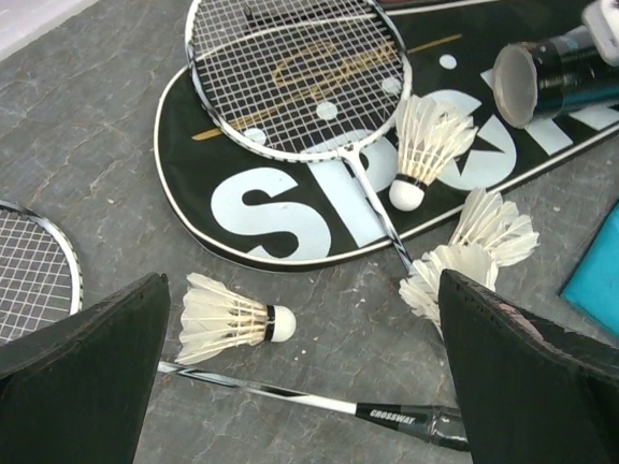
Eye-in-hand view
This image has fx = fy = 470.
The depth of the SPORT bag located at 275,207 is 37.1 centimeters.
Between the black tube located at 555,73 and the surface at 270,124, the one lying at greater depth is the surface at 270,124.
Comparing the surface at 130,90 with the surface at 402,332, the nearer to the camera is the surface at 402,332.
